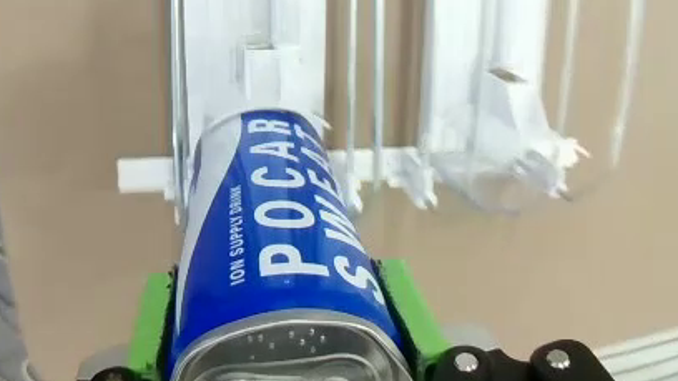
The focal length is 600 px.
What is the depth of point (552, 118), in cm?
30.6
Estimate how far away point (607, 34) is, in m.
0.295
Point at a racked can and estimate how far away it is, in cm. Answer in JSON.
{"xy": [289, 375], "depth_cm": 10.7}
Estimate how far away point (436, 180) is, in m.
0.296
